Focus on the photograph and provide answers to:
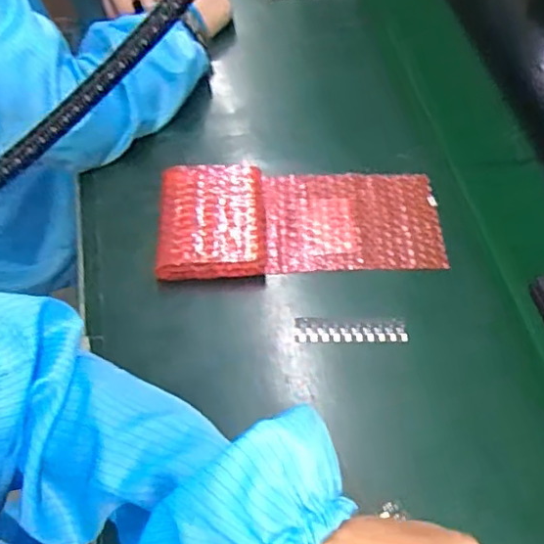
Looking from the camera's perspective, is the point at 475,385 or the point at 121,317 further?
the point at 121,317

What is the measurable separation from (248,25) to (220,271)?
392mm

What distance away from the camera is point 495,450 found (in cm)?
43.8

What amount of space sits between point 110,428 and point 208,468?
0.068 meters

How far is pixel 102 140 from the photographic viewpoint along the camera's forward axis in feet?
1.916

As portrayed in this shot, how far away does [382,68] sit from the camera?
28.44 inches

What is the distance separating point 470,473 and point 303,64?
1.761 feet

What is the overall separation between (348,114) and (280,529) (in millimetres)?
575

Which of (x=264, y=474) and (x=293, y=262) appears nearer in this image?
(x=264, y=474)

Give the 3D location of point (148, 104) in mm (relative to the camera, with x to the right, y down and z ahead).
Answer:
(-115, -160, 596)

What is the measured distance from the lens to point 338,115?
2.366 ft

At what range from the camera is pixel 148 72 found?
58.0cm

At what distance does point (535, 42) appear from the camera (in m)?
1.407

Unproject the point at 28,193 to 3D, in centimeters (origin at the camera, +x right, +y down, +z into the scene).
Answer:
(-29.9, -9.3, 77.8)

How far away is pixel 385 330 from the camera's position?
1.596 feet

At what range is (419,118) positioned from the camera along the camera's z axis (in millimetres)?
693

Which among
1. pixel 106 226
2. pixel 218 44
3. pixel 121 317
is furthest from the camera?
pixel 218 44

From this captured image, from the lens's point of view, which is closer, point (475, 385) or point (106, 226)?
point (475, 385)

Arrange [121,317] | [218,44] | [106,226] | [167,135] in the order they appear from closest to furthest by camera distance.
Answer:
[121,317]
[106,226]
[167,135]
[218,44]

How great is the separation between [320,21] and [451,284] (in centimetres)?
42.8

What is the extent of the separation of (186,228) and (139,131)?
13.8 centimetres

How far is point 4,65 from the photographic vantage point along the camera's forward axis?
545 mm

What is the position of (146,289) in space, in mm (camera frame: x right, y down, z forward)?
(-107, 19, 523)
